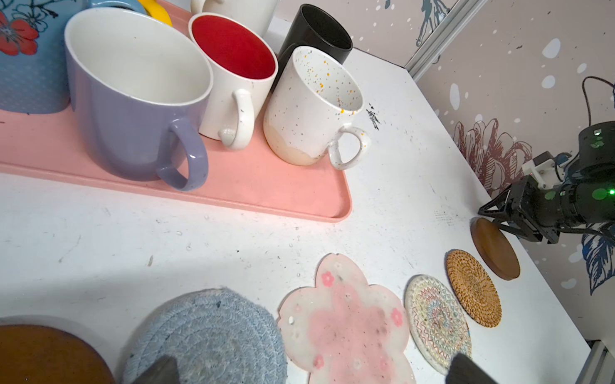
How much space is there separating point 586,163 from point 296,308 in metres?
0.446

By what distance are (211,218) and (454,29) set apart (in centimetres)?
79.4

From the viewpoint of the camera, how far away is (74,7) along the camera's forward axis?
18.0 centimetres

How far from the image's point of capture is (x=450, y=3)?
718 mm

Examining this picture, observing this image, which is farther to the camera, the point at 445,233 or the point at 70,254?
the point at 445,233

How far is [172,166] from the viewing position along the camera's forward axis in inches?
9.14

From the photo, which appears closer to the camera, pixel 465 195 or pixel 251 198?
pixel 251 198

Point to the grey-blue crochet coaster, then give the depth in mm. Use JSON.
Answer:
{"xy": [216, 353], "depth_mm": 193}

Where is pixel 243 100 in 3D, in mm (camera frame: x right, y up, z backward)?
(-56, 74, -250)

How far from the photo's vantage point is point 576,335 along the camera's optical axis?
493 millimetres

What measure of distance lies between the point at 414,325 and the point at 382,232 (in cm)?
11.0

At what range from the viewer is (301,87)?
271 mm

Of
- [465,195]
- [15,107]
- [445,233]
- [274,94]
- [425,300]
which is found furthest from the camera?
[465,195]

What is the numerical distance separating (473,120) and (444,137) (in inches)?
4.62

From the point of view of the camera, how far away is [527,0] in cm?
61.9

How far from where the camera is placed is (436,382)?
0.282 meters

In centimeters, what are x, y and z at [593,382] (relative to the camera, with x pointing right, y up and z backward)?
(45.9, -28.6, -42.7)

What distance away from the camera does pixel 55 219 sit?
19.5 centimetres
